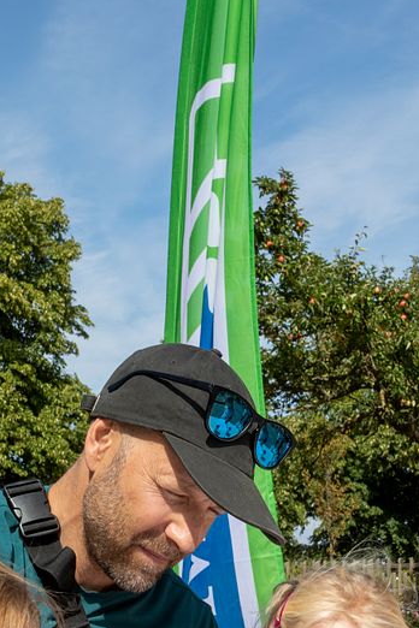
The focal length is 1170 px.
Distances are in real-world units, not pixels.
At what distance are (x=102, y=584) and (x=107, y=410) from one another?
44 cm

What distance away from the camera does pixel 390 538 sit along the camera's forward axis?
3585 centimetres

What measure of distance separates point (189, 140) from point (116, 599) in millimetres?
2381

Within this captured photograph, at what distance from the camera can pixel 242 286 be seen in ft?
14.7

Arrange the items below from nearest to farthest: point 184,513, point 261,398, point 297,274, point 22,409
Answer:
point 184,513
point 261,398
point 297,274
point 22,409

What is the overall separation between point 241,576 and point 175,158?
177 cm

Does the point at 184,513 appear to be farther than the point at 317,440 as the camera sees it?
No

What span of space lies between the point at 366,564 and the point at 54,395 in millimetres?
26893

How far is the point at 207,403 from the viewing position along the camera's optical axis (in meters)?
2.74

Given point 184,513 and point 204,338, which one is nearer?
point 184,513

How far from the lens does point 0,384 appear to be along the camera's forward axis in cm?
2907

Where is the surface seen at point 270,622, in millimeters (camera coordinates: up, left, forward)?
(-824, -162, 3071)

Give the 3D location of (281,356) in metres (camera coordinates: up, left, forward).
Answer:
(-0.57, -0.95, 15.39)

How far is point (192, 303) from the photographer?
14.9 feet

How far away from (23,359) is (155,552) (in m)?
27.6

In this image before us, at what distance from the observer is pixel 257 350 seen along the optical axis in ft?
14.6

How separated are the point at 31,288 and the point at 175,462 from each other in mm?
28100

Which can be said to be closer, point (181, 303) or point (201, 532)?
point (201, 532)

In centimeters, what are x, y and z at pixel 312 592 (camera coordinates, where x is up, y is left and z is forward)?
(-74, -27, 305)

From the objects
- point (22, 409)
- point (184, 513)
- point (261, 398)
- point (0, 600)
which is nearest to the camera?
point (0, 600)

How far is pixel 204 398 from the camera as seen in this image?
275cm

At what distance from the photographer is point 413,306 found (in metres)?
15.0

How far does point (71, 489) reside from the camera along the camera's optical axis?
2.99 m
